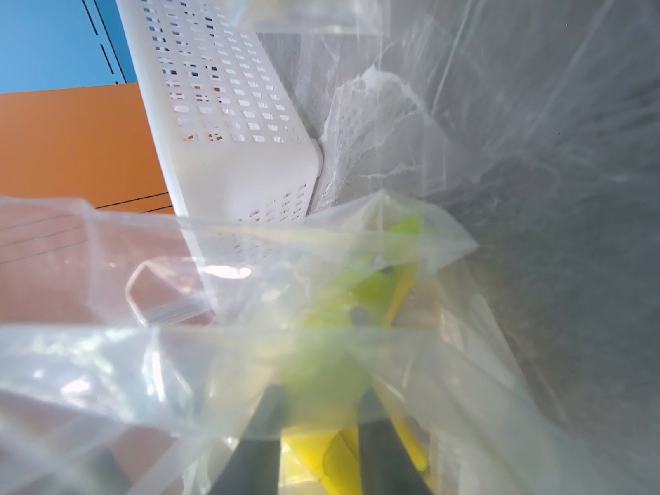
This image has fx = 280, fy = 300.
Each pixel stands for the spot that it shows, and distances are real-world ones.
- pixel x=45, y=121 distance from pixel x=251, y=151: 42.4 cm
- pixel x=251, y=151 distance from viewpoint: 16.9 cm
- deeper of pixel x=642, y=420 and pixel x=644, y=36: pixel x=642, y=420
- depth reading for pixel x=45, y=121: 37.4 cm
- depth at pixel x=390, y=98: 13.7 cm
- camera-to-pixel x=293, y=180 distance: 19.6 cm
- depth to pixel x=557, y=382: 10.4 cm
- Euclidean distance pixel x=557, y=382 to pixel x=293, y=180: 16.9 cm
